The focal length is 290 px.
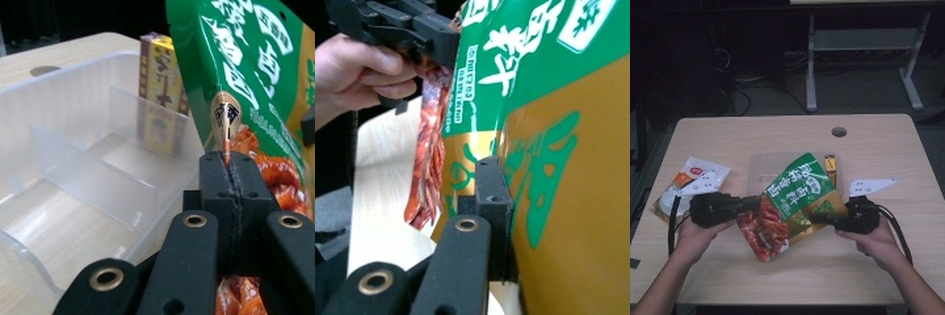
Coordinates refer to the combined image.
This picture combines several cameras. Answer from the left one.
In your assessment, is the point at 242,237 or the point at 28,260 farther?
the point at 28,260

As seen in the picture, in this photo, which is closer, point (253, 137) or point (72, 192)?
point (253, 137)

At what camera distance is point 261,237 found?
7.3 centimetres

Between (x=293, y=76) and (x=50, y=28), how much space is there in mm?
2400

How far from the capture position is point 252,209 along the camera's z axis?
74 mm

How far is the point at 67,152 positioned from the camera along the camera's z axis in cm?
23.9

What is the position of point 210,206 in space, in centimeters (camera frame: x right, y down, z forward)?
(1.4, 1.3, 7.5)

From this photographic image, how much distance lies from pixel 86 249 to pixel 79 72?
6.33 inches

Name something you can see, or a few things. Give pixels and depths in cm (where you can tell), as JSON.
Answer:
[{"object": "yellow box", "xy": [160, 84], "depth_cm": 28.1}, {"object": "clear bin", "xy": [53, 163]}]

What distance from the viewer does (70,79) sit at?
275 millimetres

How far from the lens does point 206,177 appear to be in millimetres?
86

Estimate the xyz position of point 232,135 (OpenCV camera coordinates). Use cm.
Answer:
(3.3, -0.9, 12.0)

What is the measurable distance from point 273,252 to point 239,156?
0.135 feet

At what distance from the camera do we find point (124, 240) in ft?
0.788

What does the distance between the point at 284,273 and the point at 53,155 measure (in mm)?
227

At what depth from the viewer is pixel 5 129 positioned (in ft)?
0.784

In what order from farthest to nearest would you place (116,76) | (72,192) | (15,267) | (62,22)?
(62,22), (116,76), (72,192), (15,267)

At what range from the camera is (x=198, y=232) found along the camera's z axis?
0.209 feet
